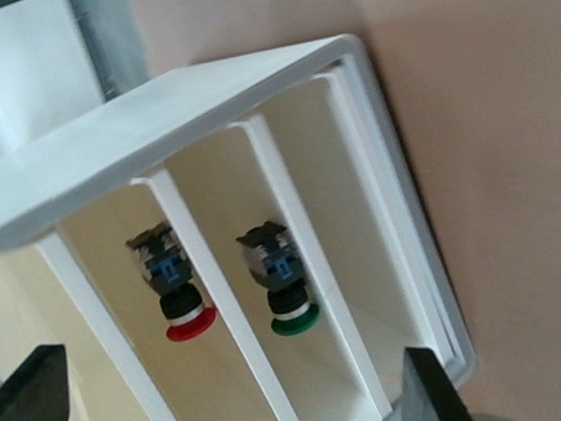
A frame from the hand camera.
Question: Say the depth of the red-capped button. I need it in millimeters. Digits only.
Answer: 400

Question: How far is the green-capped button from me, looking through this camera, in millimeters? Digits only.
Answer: 418

